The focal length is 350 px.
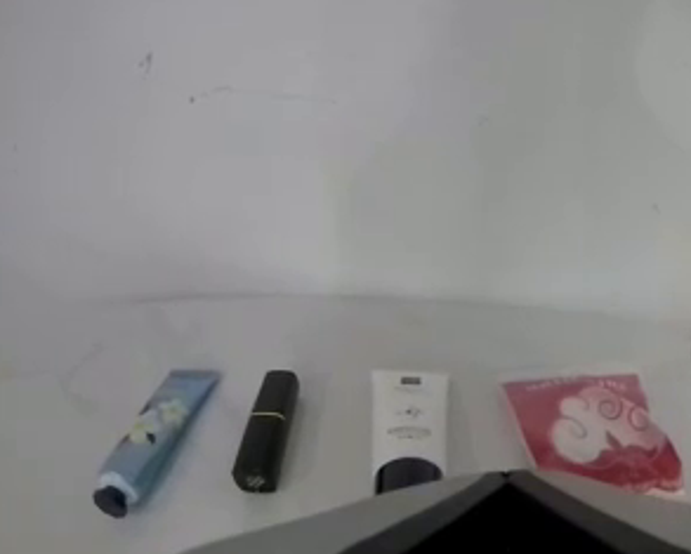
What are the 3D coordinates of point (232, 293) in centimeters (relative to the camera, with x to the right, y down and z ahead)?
(-11.1, 1.5, 36.7)

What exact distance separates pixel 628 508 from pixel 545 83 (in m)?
0.304

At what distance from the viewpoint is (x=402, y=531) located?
0.222ft

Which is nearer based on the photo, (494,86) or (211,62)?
(494,86)

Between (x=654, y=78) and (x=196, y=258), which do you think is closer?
(x=654, y=78)

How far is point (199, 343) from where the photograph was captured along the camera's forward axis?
29.1cm

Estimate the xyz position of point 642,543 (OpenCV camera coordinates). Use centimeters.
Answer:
(5.2, 5.3, 4.1)

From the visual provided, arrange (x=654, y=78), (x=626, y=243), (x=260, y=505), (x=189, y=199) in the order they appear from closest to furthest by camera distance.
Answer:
1. (x=260, y=505)
2. (x=654, y=78)
3. (x=626, y=243)
4. (x=189, y=199)

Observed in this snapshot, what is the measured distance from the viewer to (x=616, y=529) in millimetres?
48

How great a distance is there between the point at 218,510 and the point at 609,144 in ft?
1.248

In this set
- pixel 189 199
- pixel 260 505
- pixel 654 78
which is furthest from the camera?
pixel 189 199

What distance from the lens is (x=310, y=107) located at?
0.968 feet

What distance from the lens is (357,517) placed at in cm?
7.9

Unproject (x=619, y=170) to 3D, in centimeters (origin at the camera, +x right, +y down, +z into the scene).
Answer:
(23.5, -10.3, 24.7)

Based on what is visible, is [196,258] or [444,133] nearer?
[444,133]

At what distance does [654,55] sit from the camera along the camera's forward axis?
0.660 feet

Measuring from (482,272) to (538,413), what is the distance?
154 millimetres

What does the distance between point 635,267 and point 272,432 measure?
0.347 m

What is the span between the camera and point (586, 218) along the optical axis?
0.887ft

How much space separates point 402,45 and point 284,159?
0.134 m

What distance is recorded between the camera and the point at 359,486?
6.64 inches

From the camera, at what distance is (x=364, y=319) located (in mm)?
311

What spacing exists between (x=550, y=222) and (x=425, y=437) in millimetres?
221
